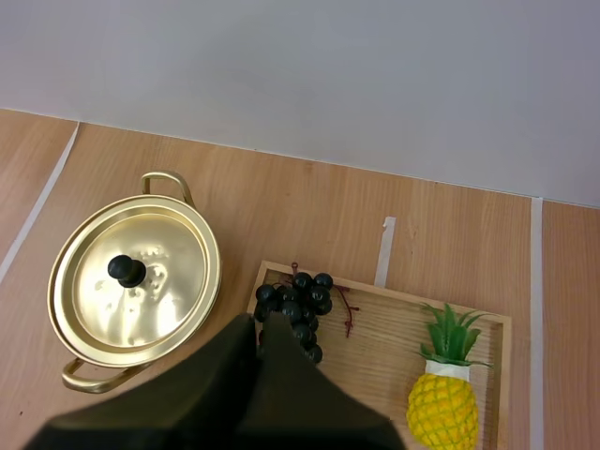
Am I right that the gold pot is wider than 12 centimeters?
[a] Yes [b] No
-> a
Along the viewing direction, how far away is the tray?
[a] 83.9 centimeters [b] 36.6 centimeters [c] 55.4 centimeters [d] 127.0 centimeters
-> b
